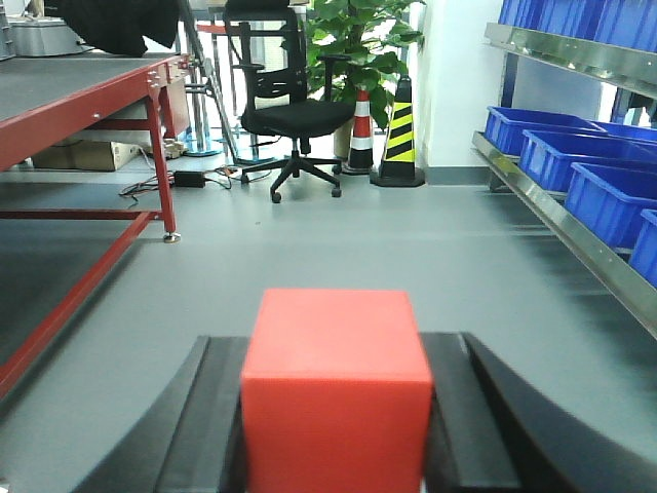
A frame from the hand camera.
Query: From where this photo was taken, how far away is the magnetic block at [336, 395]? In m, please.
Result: 0.086 m
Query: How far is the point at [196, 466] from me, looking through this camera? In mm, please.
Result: 79 mm
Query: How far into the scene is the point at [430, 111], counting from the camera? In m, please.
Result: 3.033 m
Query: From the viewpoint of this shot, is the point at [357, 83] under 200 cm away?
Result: No
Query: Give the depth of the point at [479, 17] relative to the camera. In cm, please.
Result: 273.4 cm
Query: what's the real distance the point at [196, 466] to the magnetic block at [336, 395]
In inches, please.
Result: 1.0 in
